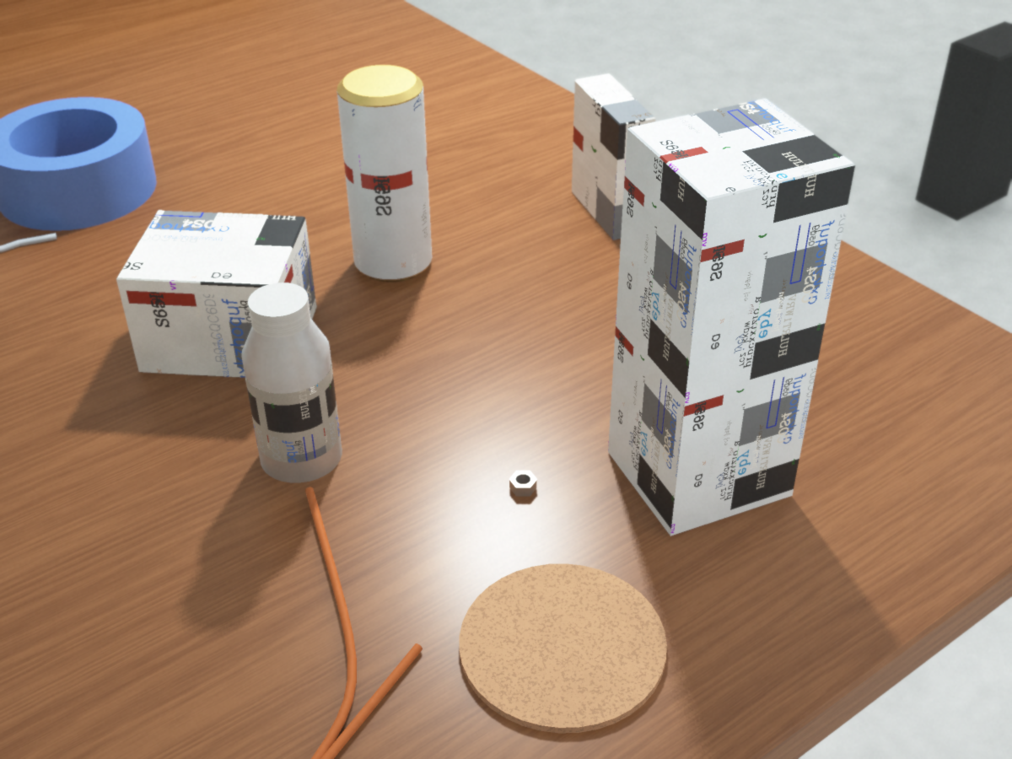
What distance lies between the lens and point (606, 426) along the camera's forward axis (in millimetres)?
705

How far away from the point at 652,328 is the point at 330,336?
0.843ft

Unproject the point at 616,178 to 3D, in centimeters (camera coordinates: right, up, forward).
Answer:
(7.5, 13.6, 82.9)

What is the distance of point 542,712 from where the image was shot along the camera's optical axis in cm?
54.6

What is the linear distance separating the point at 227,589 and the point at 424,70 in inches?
23.95

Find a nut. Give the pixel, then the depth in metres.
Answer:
(523, 479), 0.666 metres

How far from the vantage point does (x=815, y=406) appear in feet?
2.35

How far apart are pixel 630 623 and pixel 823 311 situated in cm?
17.4

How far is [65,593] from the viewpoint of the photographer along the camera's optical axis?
1.996 feet

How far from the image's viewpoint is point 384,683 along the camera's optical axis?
55.9 cm

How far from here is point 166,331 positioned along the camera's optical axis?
72.5 cm

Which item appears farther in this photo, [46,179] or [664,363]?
[46,179]

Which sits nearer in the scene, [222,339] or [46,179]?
[222,339]

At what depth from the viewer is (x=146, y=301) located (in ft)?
2.34

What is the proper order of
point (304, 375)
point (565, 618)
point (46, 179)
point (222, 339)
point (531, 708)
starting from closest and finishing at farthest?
point (531, 708), point (565, 618), point (304, 375), point (222, 339), point (46, 179)

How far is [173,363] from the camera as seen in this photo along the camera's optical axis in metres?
0.74

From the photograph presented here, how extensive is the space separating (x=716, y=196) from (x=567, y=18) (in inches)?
97.76

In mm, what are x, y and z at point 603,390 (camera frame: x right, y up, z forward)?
(58, -7, 730)

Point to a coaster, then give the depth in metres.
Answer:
(562, 648), 0.574 metres
